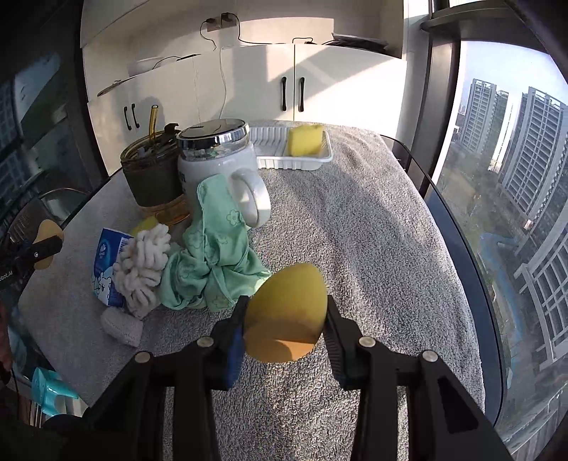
[request] Compute the depth of pixel column 201, row 263 in camera coordinates. Report lengths in metres. Digits only.
[reply] 0.152
[request] Compute the depth of pixel column 436, row 220 in camera coordinates. Report lengths in metres. Digits only.
[reply] 0.285
[request] Compute the depth of pixel column 229, row 65 in camera coordinates. Report lengths in metres. Digits only.
[reply] 0.558
[request] Compute the depth of pixel column 331, row 274 in camera coordinates. Report lengths in metres. Digits only.
[reply] 0.211
[request] Compute the depth of pixel column 366, row 171 in camera coordinates. Report lengths in metres. Digits only.
[reply] 0.364
[request] Compute the depth of pixel column 235, row 338 in camera coordinates. Report lengths in metres. Digits only.
[reply] 0.082
[request] How far does the camera sit from pixel column 442, row 357? Report lengths in metres. Digits only.
[reply] 0.140
[request] Not the pixel distance, the real one: how far is pixel column 442, row 357 from pixel column 201, row 263? Report lengths in metres. Digits only.
[reply] 0.225
